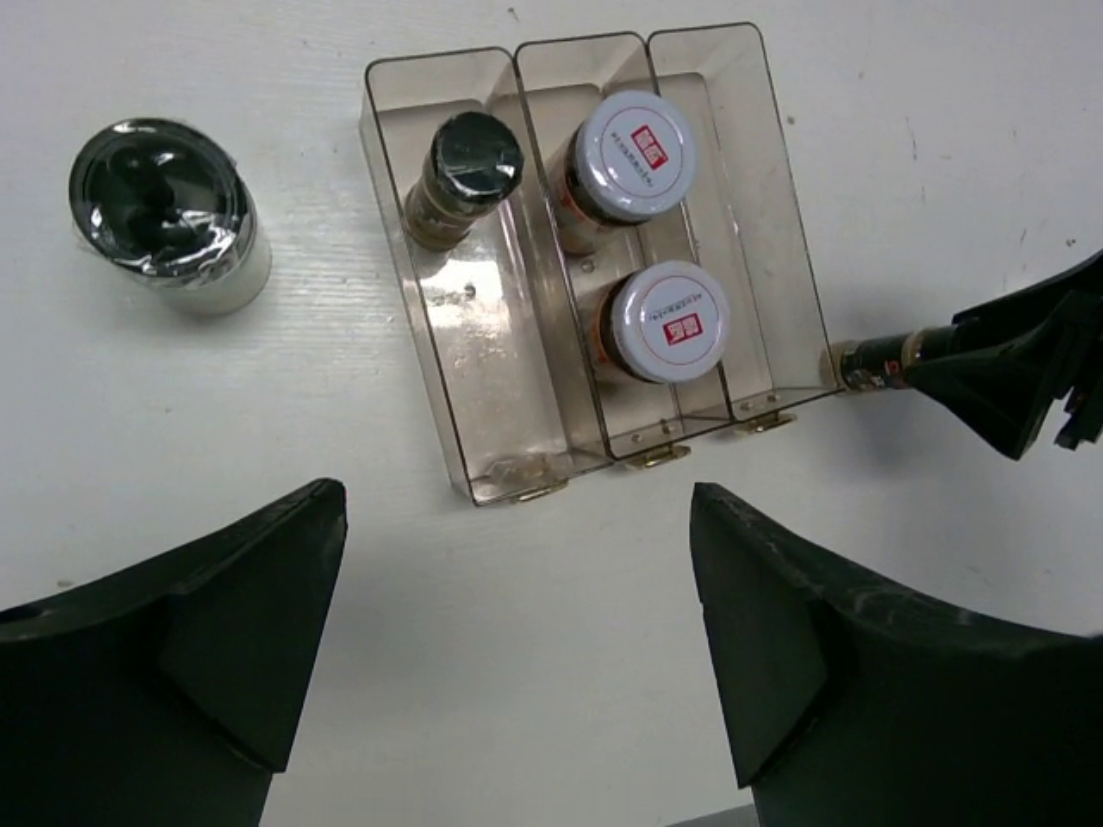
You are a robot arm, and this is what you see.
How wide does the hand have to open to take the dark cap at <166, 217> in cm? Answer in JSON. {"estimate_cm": 6}
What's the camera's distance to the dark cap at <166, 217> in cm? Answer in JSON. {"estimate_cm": 26}
